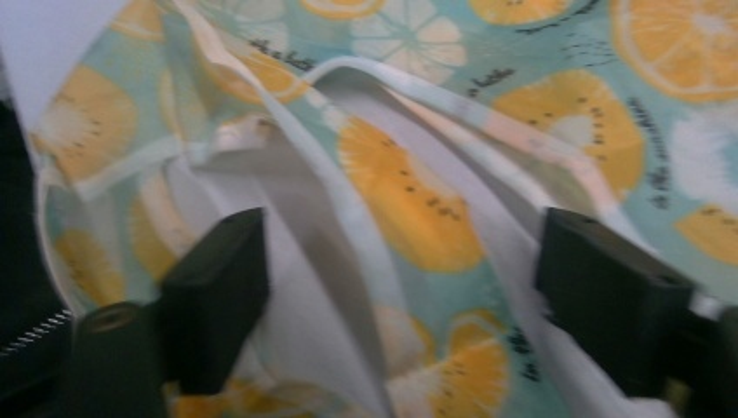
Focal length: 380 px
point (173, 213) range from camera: 11.2cm
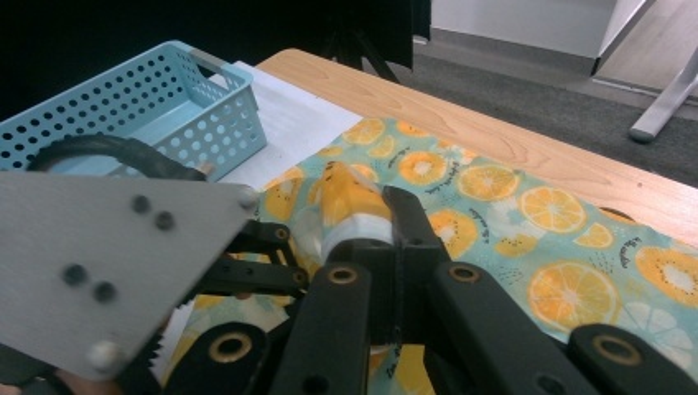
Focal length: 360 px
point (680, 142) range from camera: 112.7cm
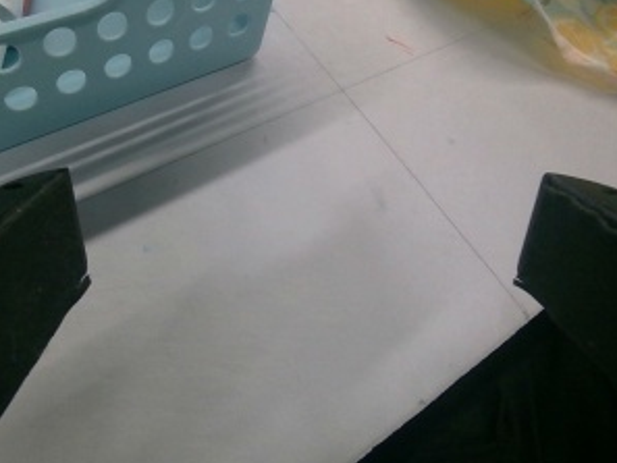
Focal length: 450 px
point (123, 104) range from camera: 15.5cm
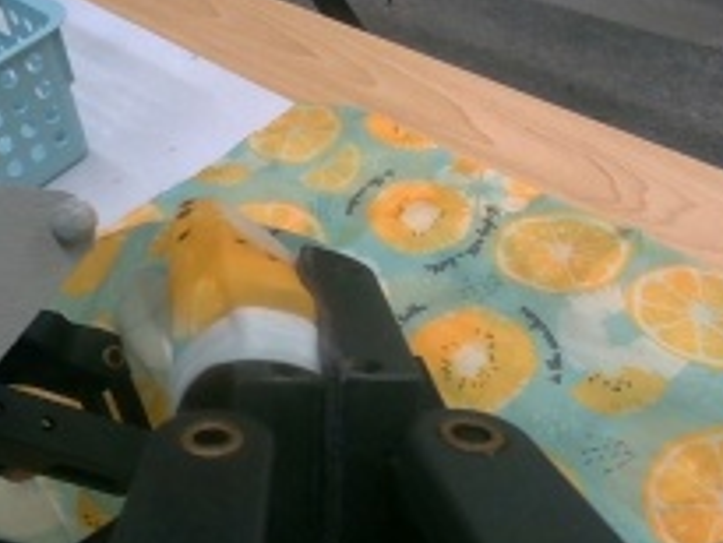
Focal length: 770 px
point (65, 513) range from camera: 25.2cm
